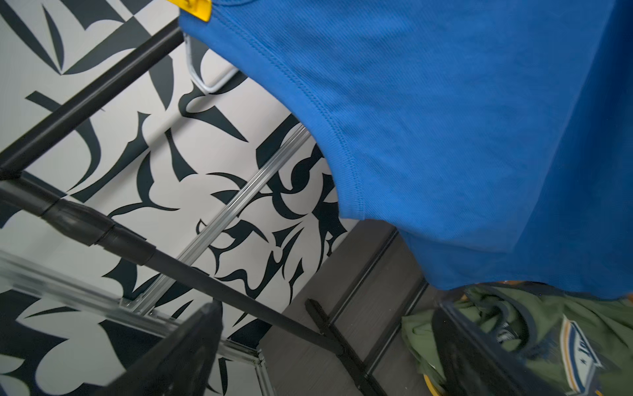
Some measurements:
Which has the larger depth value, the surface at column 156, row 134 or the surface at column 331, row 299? the surface at column 331, row 299
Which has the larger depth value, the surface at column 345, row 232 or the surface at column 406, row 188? the surface at column 345, row 232
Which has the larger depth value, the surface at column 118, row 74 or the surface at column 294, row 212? the surface at column 294, row 212
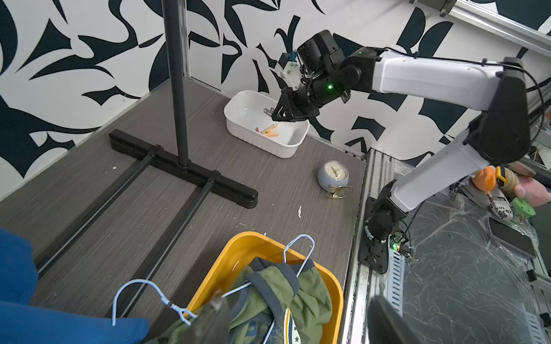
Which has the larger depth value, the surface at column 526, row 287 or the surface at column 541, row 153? the surface at column 541, row 153
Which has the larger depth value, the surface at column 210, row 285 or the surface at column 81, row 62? the surface at column 81, row 62
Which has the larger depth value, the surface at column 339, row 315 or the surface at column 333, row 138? the surface at column 333, row 138
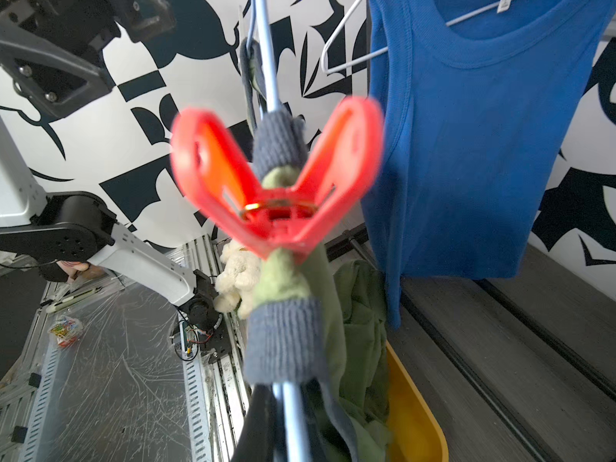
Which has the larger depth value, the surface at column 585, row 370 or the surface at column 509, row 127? the surface at column 585, row 370
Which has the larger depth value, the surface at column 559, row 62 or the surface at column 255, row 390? the surface at column 559, row 62
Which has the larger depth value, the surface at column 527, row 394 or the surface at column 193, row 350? the surface at column 193, row 350
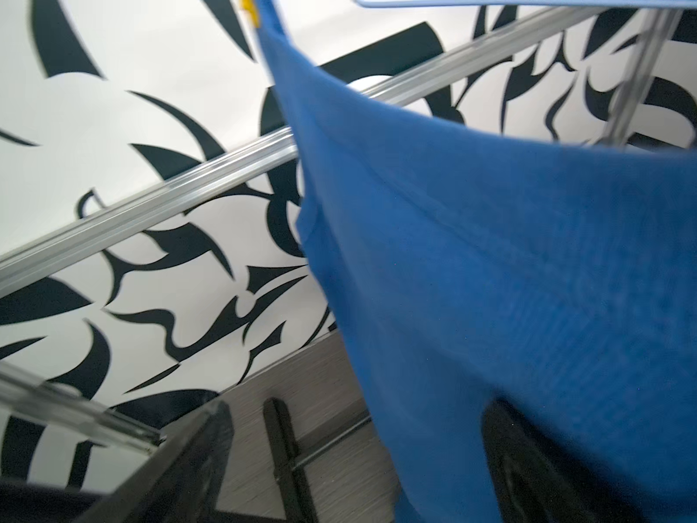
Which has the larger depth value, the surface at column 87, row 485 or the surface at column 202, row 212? the surface at column 87, row 485
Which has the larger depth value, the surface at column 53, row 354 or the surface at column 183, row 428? the surface at column 53, row 354
